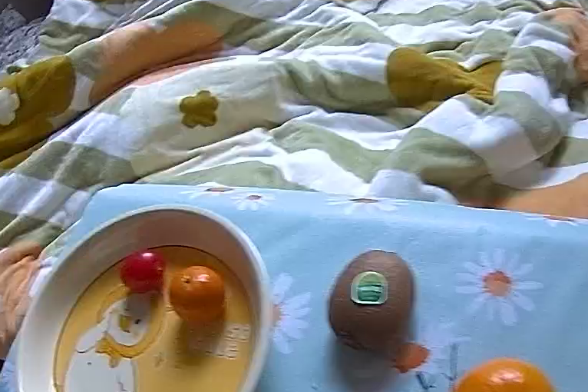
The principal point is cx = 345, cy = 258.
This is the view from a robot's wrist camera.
Q1. Determine the 3D coordinates of the kiwi in the camera frame, defined as x right, y down, z forward, and express them in centimeters.
A1. 1.5, 1.4, 26.8

